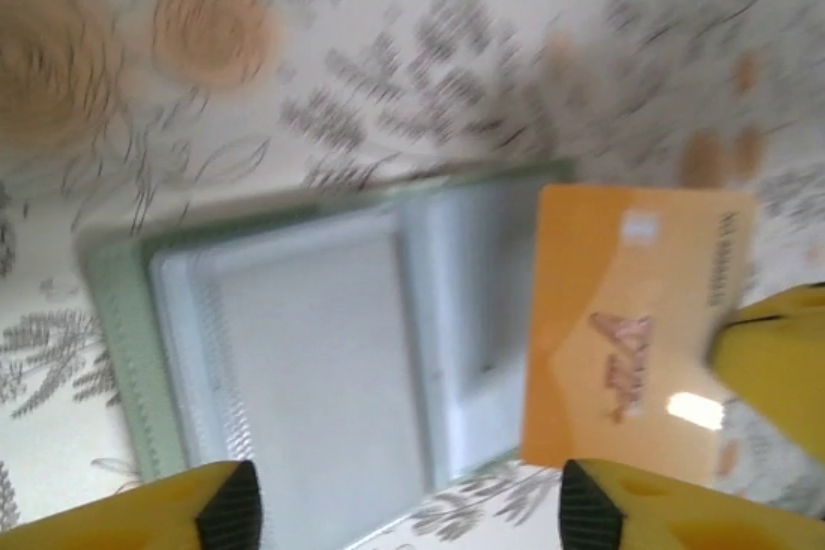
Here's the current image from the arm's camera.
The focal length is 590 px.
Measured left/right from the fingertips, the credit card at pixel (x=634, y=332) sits 6.3 centimetres right.
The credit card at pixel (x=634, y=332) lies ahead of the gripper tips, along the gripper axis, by 6.8 centimetres.
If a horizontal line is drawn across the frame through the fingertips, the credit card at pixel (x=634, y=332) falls above it.
